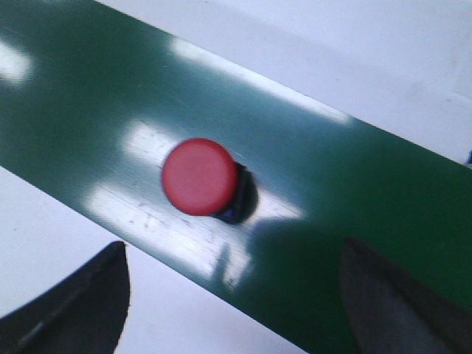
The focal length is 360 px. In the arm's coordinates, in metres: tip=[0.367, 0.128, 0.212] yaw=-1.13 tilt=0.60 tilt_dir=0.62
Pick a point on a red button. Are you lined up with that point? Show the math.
Red button: pixel (199, 171)
Going straight down, the gripper lands at: (265, 259)
Error right in the image ≈ -0.023 m
Error up in the image ≈ 0.041 m
Image right, in the arm's axes = (cos(yaw), sin(yaw)) = (cos(-1.13), sin(-1.13)) = (0.427, -0.904)
Image up, in the arm's axes = (-sin(yaw), cos(yaw)) = (0.904, 0.427)
Move = error right × image right + error up × image up = -0.023 × (0.427, -0.904) + 0.041 × (0.904, 0.427) = (0.027, 0.038) m
Goal = tip + move = (0.367, 0.128) + (0.027, 0.038) = (0.394, 0.166) m
Length of the move = √(0.027² + 0.038²) = 0.047 m
Lined up (within 0.02 m)? 0.047 ≥ 0.02, so no
